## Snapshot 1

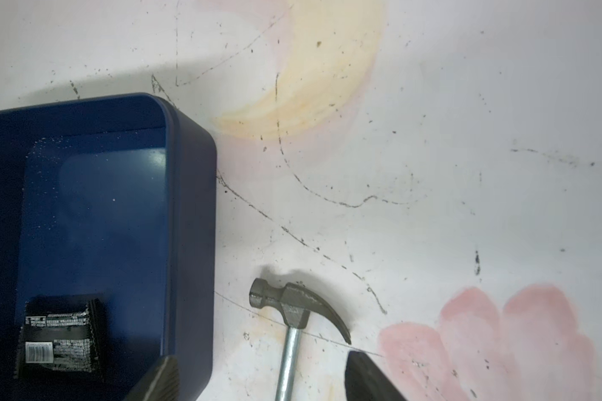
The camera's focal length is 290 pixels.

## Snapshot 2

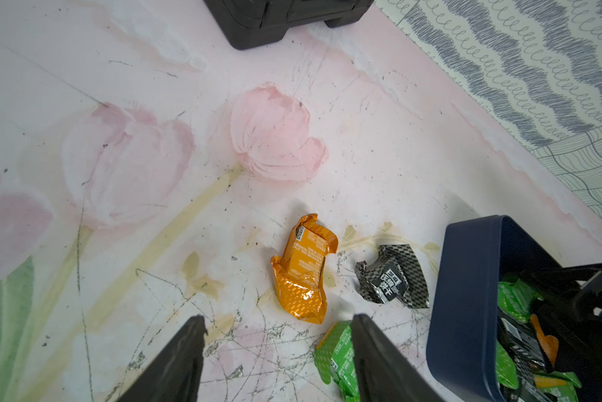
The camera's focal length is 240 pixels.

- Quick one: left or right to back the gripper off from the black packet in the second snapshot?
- Left.
